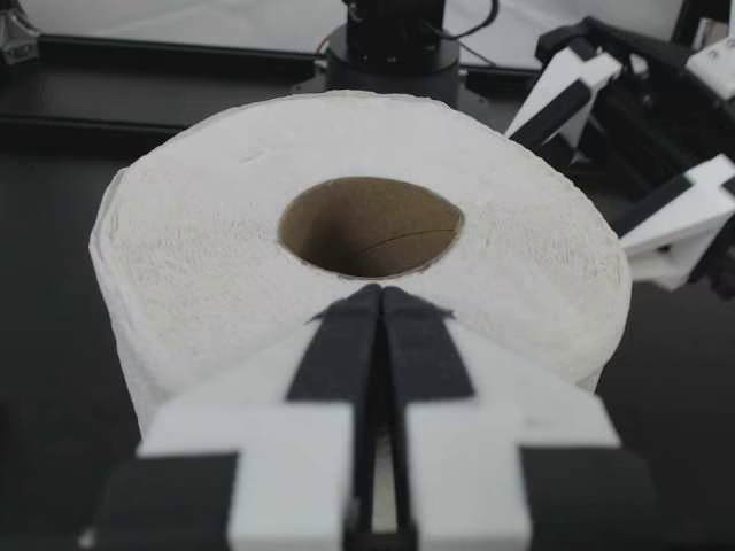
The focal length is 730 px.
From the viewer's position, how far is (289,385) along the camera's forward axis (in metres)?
0.076

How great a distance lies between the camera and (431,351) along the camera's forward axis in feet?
0.274

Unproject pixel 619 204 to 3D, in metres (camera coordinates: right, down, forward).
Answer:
(0.198, -0.057, 0.632)

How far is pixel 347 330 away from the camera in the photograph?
90 mm

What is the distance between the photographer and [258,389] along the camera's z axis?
0.075m

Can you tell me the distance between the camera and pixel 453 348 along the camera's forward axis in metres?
0.084

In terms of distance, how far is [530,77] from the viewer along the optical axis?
0.759 meters

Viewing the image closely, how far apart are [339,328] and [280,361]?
1.1 cm

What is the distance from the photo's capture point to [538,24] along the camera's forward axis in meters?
0.792

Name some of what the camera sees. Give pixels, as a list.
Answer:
- core (370, 227)

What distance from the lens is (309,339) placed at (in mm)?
88

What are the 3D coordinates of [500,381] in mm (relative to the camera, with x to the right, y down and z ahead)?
(11, 12, 77)
